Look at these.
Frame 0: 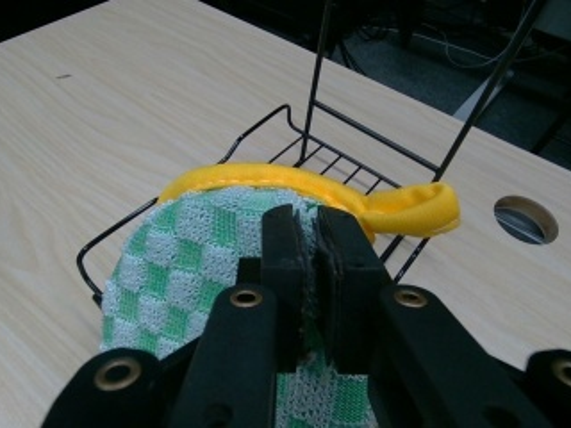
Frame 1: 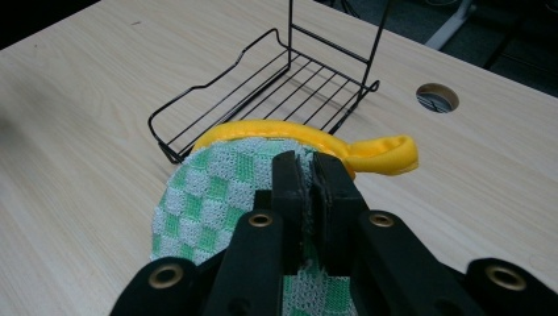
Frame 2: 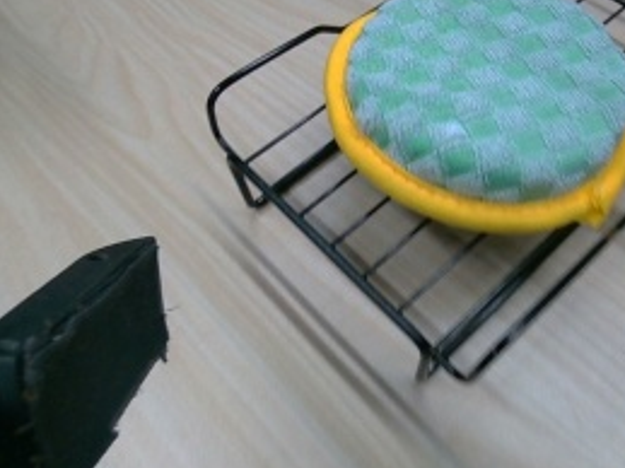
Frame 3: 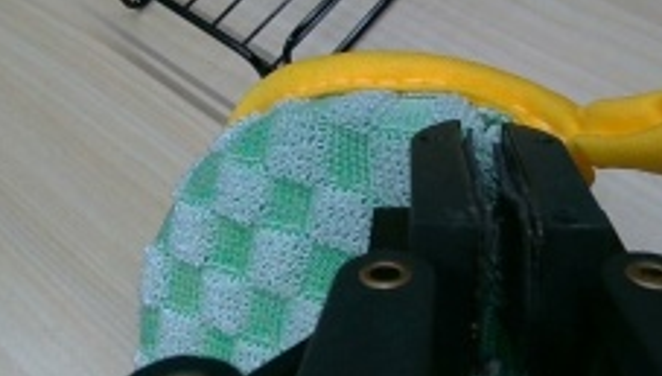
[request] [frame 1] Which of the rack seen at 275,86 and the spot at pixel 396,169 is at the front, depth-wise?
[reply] The spot at pixel 396,169
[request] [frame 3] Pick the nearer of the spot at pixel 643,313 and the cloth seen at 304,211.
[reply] The spot at pixel 643,313
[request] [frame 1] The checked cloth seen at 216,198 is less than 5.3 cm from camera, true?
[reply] No
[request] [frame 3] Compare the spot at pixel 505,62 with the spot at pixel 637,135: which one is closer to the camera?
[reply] The spot at pixel 637,135
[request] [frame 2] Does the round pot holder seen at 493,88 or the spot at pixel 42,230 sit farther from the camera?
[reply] The spot at pixel 42,230
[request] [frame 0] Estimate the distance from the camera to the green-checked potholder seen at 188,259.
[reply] 12.0 cm
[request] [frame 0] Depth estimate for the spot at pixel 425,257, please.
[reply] 29.2 cm
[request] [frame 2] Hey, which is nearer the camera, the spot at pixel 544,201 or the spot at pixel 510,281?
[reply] The spot at pixel 544,201
